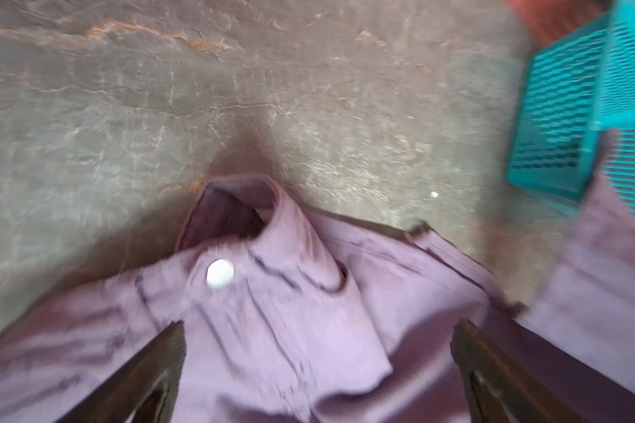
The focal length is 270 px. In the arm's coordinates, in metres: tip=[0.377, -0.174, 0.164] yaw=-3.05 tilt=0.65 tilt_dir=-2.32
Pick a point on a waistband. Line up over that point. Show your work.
Waistband: at (228, 209)
Spot straight below the gripper: (261, 269)
Gap right in the image: about -0.005 m
Gap up in the image: about 0.025 m
Image right, in the arm's axes = (cos(yaw), sin(yaw)) = (cos(-3.05), sin(-3.05)) = (-0.996, -0.091)
Image up, in the arm's axes = (-sin(yaw), cos(yaw)) = (0.091, -0.996)
Move = gap right * image right + gap up * image up = -0.005 * (-0.996, -0.091) + 0.025 * (0.091, -0.996) = (0.007, -0.024) m
Target = tip + move = (0.377, -0.174) + (0.007, -0.024) = (0.384, -0.198) m
Length of the move = sqrt(0.007^2 + (-0.024)^2) = 0.025 m
Lined up to begin with (within 0.02 m)? 0.025 >= 0.02, so no
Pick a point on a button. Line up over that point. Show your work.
Button: at (220, 273)
Spot straight below the gripper: (261, 269)
Gap right in the image: about -0.020 m
Gap up in the image: about -0.005 m
Image right, in the arm's axes = (cos(yaw), sin(yaw)) = (cos(-3.05), sin(-3.05)) = (-0.996, -0.091)
Image up, in the arm's axes = (-sin(yaw), cos(yaw)) = (0.091, -0.996)
Move = gap right * image right + gap up * image up = -0.020 * (-0.996, -0.091) + (-0.005) * (0.091, -0.996) = (0.019, 0.007) m
Target = tip + move = (0.377, -0.174) + (0.019, 0.007) = (0.396, -0.167) m
Length of the move = sqrt(0.019^2 + 0.007^2) = 0.02025 m
Lined up to begin with (within 0.02 m)? 0.02025 >= 0.02, so no
